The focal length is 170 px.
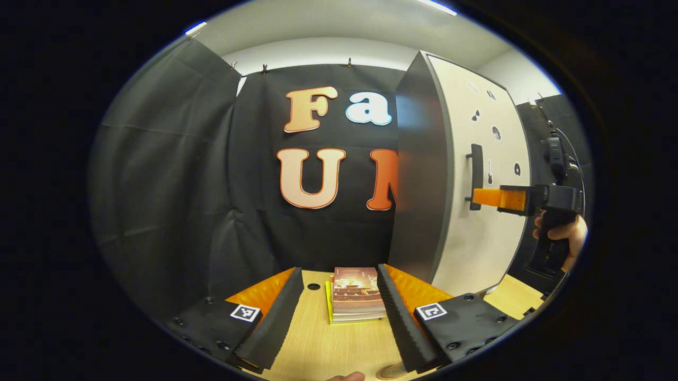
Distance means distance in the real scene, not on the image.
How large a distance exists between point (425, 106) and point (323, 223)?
696mm

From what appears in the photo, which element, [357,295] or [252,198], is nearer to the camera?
[357,295]

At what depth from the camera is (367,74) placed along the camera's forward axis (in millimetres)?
788

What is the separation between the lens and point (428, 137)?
0.370 metres

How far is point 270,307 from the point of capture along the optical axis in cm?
7.6

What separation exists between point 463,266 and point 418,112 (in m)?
0.502

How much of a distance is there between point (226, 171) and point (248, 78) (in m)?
0.748

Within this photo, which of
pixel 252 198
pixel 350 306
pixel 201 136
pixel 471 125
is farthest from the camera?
pixel 252 198

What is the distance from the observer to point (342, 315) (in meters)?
0.394

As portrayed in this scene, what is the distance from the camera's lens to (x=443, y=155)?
305 mm

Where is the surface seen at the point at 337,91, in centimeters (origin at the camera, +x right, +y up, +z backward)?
(0.0, 65.2, -79.5)

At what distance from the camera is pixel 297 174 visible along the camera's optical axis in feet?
2.653

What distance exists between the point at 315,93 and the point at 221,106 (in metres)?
0.544

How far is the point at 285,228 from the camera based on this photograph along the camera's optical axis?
0.843 m

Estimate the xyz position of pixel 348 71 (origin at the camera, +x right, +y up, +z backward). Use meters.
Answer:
(0.066, 0.862, -0.794)

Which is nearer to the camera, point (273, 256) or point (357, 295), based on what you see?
point (357, 295)

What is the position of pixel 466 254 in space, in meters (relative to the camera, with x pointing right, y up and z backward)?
(0.315, -0.169, -0.300)

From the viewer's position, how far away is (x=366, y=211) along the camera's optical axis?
789 mm

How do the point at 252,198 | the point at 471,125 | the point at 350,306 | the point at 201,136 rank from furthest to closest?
the point at 252,198, the point at 201,136, the point at 350,306, the point at 471,125

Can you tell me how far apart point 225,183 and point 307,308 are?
761mm

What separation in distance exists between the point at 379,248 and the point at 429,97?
764 mm

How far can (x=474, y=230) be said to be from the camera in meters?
0.294

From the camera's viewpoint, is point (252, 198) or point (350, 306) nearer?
point (350, 306)
